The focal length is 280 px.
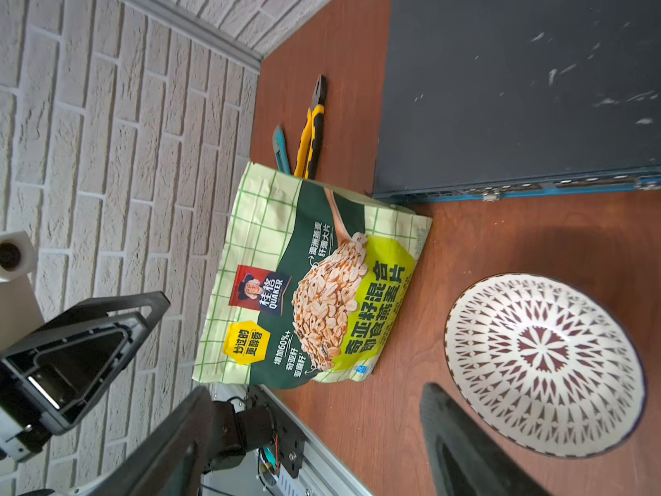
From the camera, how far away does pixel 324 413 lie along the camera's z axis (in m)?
0.434

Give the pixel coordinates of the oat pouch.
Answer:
[313,275]

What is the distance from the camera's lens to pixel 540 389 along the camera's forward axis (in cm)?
23.0

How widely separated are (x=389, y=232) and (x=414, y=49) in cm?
19.8

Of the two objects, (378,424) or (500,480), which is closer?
(500,480)

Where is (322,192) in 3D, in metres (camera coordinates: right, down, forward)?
(-0.009, -0.048, 0.259)

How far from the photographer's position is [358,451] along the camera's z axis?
38.0 cm

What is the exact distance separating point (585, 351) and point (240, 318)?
276mm

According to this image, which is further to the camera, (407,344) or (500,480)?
(407,344)

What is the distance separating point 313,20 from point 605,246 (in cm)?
59.7

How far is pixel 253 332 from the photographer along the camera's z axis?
269 mm

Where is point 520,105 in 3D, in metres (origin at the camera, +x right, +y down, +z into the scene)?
(0.155, -0.109, 0.233)

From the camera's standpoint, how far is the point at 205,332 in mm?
254

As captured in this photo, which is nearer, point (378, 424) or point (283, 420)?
point (378, 424)

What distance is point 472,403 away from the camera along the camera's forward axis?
0.230 meters

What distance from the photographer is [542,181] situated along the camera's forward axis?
22.2 cm

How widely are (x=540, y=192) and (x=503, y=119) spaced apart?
2.69 inches

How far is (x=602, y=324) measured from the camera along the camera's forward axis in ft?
0.626
